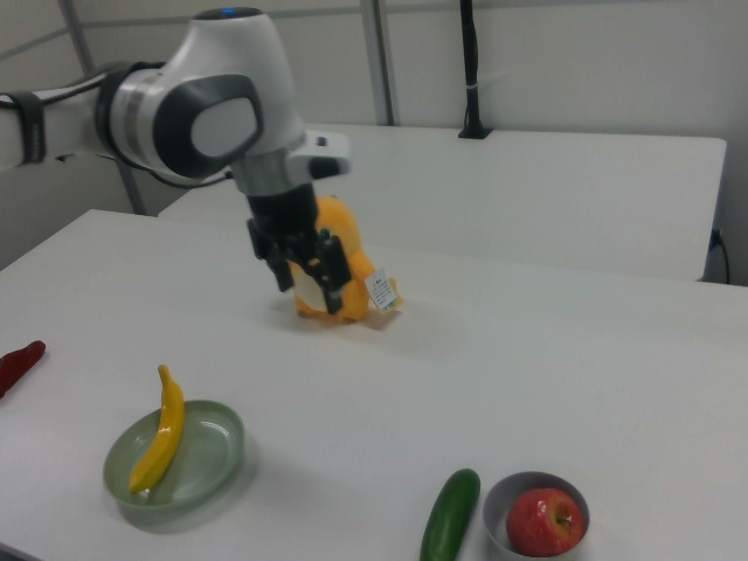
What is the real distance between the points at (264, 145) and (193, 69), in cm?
10.6
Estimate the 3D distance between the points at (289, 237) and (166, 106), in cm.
23.1
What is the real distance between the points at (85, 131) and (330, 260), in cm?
27.6
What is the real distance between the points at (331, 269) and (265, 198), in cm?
10.5
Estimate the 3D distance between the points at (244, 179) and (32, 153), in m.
0.20
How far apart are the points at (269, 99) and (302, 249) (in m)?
0.18
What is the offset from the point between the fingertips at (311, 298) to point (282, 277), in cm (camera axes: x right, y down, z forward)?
-3.8, -2.6, 1.4
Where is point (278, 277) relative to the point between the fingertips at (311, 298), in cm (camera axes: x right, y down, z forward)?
-4.2, -2.6, 1.0
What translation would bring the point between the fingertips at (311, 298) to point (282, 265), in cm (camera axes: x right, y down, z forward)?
-3.7, -4.0, 0.8
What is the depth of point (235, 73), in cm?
65.8
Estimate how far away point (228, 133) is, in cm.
65.0
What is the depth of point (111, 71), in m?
0.69
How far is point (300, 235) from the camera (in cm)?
79.0
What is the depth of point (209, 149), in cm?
64.1
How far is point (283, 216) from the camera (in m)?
0.77
